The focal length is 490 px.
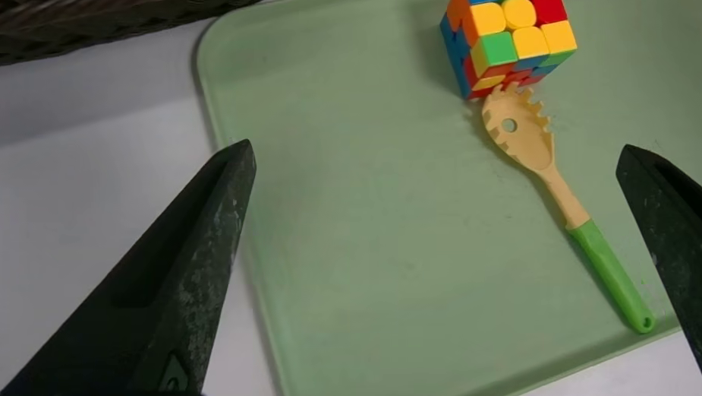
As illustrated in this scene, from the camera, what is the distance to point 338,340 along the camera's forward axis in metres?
0.29

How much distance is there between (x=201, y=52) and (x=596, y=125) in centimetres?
25.7

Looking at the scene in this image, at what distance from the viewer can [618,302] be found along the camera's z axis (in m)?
0.29

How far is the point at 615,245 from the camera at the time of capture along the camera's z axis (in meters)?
0.30

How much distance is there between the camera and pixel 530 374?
0.29 metres

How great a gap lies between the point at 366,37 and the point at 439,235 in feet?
0.45

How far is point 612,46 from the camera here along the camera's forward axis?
0.32 meters

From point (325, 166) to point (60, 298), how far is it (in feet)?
0.54

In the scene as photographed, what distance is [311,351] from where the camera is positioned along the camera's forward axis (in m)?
0.28

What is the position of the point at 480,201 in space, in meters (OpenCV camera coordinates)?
(0.081, 0.002, 0.300)

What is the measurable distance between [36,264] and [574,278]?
31.3 cm

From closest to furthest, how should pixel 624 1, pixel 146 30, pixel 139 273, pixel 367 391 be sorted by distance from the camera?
pixel 139 273 → pixel 367 391 → pixel 146 30 → pixel 624 1

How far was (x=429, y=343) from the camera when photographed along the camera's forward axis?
0.29 m

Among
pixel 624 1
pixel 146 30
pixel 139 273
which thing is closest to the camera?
pixel 139 273

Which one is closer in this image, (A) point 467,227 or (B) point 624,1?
(A) point 467,227

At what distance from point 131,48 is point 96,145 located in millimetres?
64

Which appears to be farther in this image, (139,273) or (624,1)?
(624,1)

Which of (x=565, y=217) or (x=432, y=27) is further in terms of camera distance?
(x=432, y=27)

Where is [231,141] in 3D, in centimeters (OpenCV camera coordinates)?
(-7.1, -3.4, 30.1)

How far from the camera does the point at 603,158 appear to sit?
12.07 inches

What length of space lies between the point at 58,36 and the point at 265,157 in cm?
12.5

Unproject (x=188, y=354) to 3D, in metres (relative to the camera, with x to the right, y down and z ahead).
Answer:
(-0.027, 0.026, 0.086)

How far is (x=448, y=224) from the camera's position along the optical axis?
0.976ft
